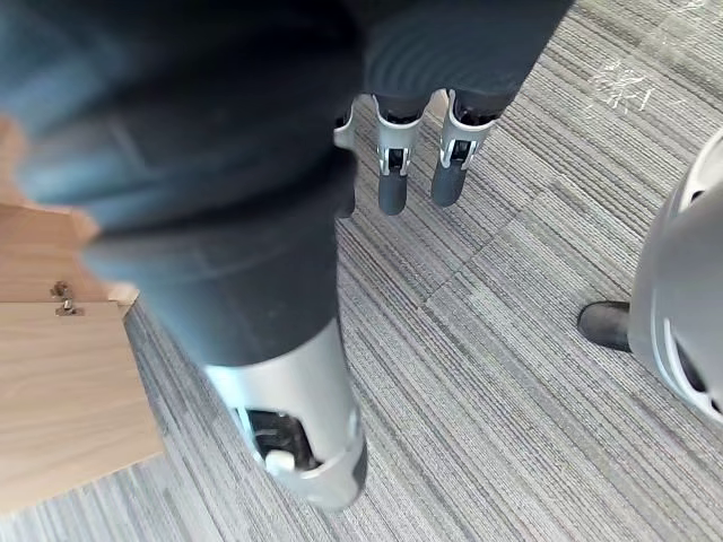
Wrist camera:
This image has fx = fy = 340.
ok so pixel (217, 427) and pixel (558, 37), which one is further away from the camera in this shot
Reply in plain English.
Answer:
Pixel (217, 427), by depth.
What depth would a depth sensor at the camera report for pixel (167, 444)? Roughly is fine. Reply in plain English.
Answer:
Around 0.93m.
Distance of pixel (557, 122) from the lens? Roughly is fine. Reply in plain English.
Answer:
It's roughly 0.53m from the lens.
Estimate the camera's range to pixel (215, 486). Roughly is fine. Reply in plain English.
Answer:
Pixel (215, 486) sits about 0.85m away.
